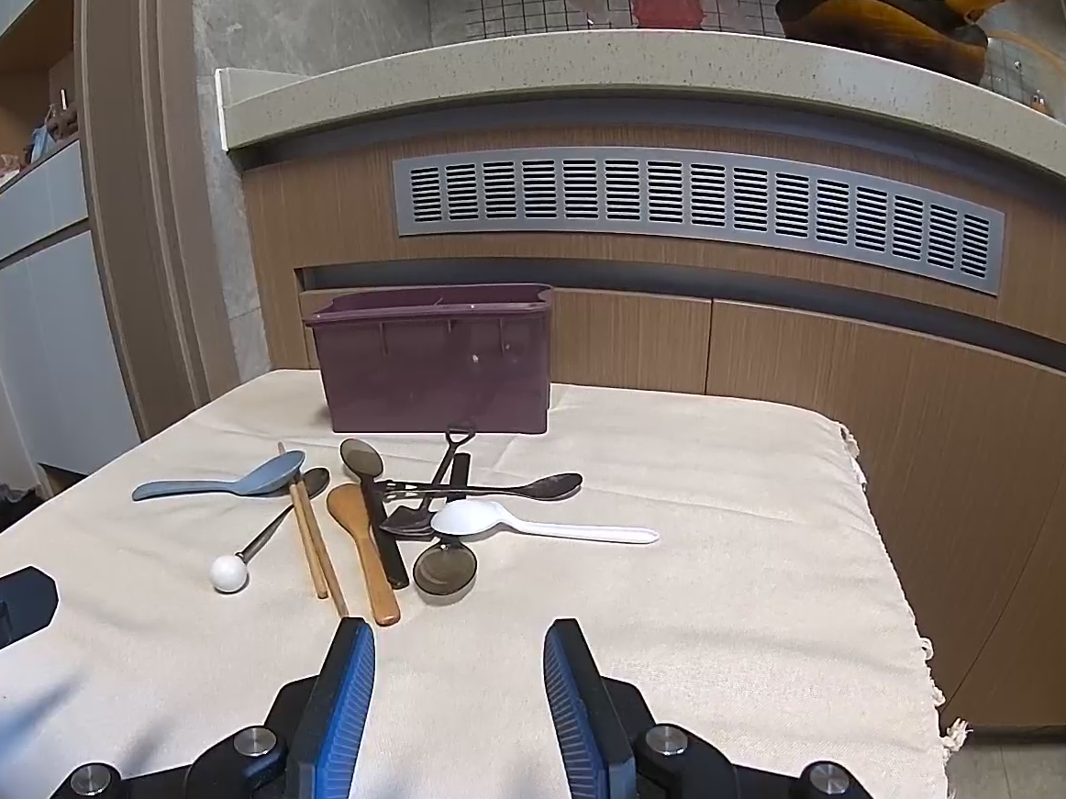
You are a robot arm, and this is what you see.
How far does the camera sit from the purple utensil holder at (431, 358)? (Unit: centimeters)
Roughly 41.7 cm.

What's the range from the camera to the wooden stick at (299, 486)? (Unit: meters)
0.381 m.

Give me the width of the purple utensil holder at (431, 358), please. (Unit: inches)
Maybe 7.1 in.

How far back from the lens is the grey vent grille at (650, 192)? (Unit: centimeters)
It's roughly 41.4 cm from the lens.

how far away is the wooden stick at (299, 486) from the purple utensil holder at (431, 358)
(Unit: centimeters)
approx 13.6 cm

